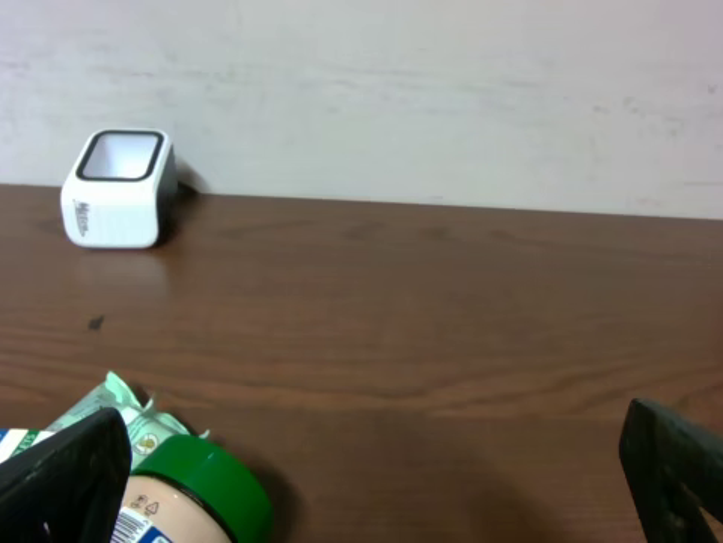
Projected onto the approach axis, the distance from the fingertips to the jar seen at <195, 498> comes to 68 millimetres.
Seen from the wrist camera, the jar seen at <195, 498> is offset from the fingertips by 69 millimetres to the left.
Pointing the TCP at the jar seen at <195, 498> means moving it in the image down.
